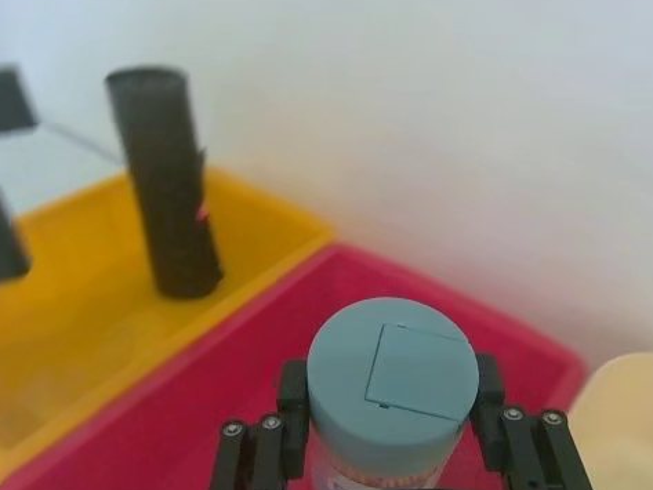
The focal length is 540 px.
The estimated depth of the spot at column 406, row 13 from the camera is 319 millimetres.
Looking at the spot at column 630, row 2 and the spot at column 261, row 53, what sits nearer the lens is the spot at column 630, row 2.
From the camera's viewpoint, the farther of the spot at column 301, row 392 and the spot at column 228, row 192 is the spot at column 228, row 192.
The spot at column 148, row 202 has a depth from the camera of 358 millimetres.
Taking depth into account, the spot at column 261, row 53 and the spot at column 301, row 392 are 316 millimetres apart.
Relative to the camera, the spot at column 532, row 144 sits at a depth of 306 millimetres.
